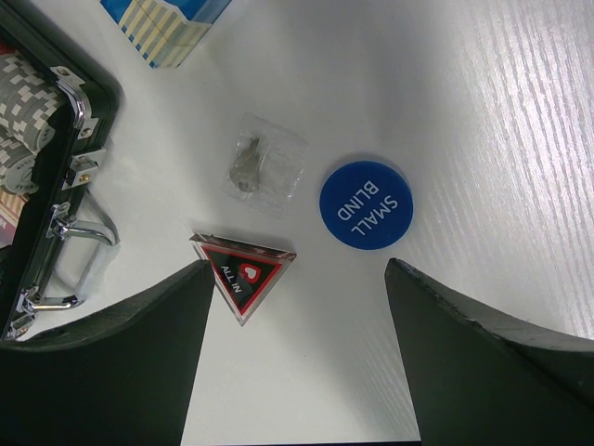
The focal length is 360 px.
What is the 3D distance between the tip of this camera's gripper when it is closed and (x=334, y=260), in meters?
0.067

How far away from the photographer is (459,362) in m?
0.082

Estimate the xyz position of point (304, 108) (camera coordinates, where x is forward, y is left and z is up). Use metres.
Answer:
(0.182, -0.002, 0.058)

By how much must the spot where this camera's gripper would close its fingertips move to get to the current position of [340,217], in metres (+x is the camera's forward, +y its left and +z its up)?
(0.047, -0.022, 0.021)

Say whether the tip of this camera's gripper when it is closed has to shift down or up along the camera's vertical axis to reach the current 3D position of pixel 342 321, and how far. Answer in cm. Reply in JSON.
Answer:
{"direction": "down", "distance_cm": 4.4}

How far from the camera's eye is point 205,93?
197 millimetres

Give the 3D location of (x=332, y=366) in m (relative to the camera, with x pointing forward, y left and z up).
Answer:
(0.248, -0.022, -0.097)

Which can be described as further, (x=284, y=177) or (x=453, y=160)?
(x=284, y=177)

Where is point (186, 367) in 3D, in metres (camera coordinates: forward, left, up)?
(0.116, 0.037, -0.046)

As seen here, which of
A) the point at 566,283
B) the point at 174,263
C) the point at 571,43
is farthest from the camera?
the point at 174,263

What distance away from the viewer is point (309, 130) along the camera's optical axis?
18.6 cm

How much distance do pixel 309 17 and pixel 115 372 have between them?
160 mm

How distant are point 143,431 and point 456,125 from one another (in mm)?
162

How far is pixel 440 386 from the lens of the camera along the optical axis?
3.68 inches

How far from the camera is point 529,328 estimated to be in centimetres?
7.8

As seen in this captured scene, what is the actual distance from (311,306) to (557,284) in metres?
0.134

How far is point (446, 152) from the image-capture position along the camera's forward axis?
6.62 inches

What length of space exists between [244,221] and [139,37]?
4.33 inches

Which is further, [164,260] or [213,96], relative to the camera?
[164,260]

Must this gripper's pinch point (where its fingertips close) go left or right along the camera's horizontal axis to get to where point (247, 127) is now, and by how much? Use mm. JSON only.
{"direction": "left", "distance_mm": 28}

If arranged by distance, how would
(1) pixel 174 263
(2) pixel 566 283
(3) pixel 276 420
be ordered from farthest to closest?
(3) pixel 276 420
(1) pixel 174 263
(2) pixel 566 283

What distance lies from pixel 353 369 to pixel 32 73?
0.256 m

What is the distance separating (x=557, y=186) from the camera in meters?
0.159

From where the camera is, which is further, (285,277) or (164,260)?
(164,260)

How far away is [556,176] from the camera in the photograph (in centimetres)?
15.7

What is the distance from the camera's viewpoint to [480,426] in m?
0.076

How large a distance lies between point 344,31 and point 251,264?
138mm
